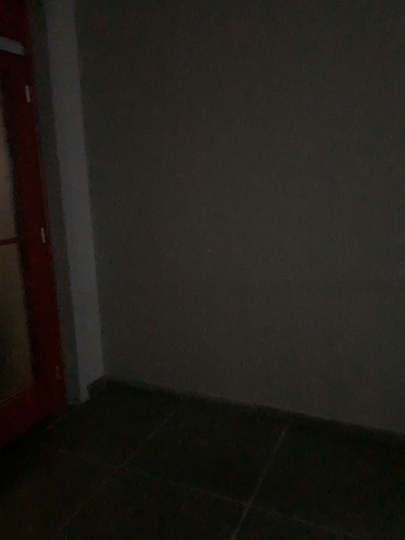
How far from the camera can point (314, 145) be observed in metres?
2.25

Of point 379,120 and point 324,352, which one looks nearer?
point 379,120

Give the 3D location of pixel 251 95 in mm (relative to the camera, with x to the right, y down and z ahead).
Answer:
(258, -883, 2330)

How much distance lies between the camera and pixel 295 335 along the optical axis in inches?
98.2

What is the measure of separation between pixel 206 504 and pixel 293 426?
2.46ft

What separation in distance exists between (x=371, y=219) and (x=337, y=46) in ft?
2.75

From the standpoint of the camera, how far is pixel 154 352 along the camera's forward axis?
116 inches

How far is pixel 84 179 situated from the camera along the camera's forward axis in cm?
279

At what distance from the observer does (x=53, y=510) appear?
1.94 meters

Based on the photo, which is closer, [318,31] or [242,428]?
[318,31]

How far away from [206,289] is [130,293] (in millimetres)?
553

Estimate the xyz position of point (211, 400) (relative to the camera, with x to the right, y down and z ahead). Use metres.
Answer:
(0.06, 0.86, 2.79)

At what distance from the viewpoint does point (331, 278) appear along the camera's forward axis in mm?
2346

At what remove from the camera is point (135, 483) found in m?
2.10

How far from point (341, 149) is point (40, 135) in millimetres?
1658

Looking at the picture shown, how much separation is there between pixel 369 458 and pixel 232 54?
85.2 inches

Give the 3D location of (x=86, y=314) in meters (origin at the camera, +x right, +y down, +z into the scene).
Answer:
(-0.75, 0.33, 2.89)

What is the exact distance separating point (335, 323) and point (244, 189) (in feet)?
2.84

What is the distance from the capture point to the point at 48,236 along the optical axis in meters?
2.63

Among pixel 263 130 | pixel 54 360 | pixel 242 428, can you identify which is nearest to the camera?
pixel 263 130

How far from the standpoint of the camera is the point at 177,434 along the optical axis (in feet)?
8.10

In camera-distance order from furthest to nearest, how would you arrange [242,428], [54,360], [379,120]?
[54,360]
[242,428]
[379,120]

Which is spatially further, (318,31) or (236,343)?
(236,343)
